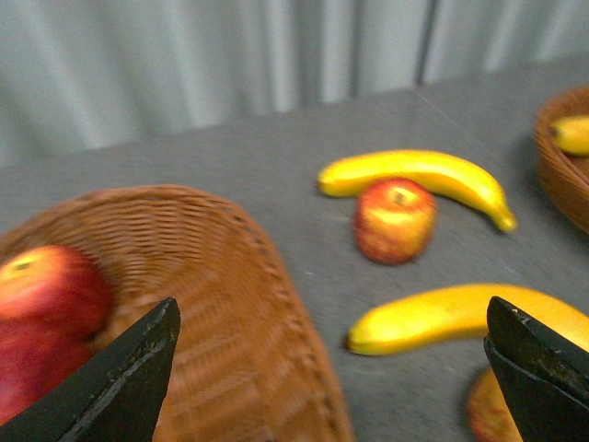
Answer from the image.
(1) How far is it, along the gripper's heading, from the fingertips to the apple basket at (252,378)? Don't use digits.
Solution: three inches
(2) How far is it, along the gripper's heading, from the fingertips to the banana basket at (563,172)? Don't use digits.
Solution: nine inches
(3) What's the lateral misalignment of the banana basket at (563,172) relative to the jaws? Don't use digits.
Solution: right by nine inches
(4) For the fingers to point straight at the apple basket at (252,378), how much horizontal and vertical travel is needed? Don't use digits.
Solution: left by one inch, down by six inches
